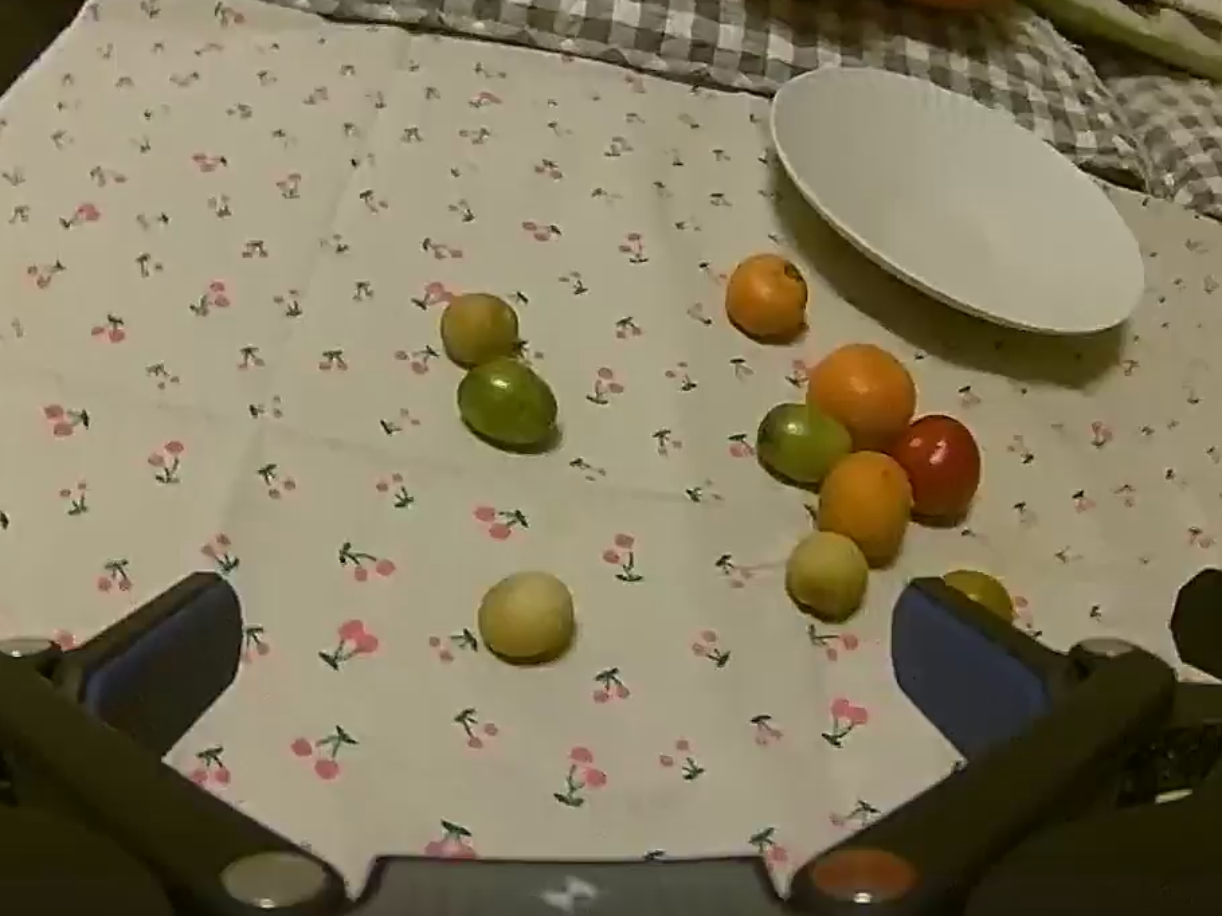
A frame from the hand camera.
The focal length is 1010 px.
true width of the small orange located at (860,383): 1.6 inches
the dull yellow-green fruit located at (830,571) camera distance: 12.1 inches
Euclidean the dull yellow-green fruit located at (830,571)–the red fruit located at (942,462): 2.8 inches
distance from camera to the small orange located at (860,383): 14.3 inches
